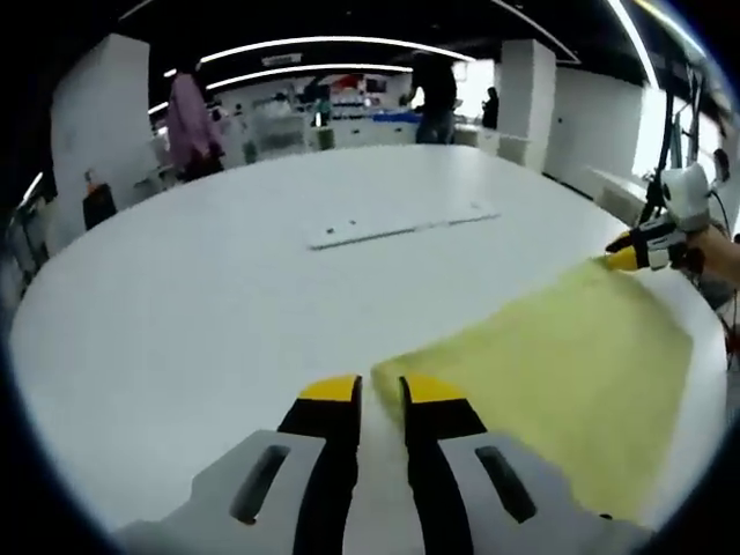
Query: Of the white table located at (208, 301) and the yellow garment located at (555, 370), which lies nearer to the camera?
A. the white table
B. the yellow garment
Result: B
